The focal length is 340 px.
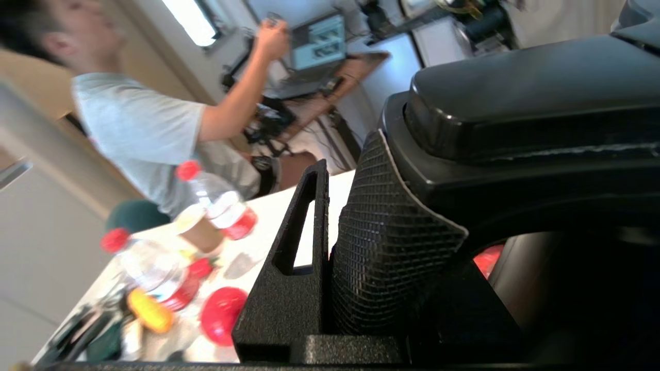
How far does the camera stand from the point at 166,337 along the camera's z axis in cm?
57.2

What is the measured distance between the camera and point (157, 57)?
286.5cm

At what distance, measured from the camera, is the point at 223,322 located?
1.491ft

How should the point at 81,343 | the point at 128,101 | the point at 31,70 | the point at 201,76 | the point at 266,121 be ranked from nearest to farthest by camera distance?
the point at 81,343, the point at 128,101, the point at 266,121, the point at 31,70, the point at 201,76

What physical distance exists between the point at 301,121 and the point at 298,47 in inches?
21.57

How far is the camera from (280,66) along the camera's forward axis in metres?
1.726

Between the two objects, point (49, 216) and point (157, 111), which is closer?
point (157, 111)

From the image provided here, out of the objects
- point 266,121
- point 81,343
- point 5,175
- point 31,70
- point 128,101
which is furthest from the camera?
point 31,70

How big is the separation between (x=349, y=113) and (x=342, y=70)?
564 mm

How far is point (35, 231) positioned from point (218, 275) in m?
1.528

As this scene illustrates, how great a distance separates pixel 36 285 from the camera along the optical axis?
153.2 centimetres

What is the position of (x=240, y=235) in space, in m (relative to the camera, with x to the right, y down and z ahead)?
(-0.153, 0.078, 0.572)

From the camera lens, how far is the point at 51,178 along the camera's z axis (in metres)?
1.714

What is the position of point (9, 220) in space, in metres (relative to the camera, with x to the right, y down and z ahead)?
(-1.466, 0.142, 1.516)

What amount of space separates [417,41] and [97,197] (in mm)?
1914

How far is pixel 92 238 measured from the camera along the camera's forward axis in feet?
5.875

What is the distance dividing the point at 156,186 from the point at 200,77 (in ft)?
8.626

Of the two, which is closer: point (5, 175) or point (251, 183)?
point (251, 183)

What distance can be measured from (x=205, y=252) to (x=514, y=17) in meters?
1.261

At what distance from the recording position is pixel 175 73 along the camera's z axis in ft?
9.943

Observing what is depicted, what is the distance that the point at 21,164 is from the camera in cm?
161.7

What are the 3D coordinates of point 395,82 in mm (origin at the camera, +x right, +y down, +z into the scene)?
(339, -556, 1726)
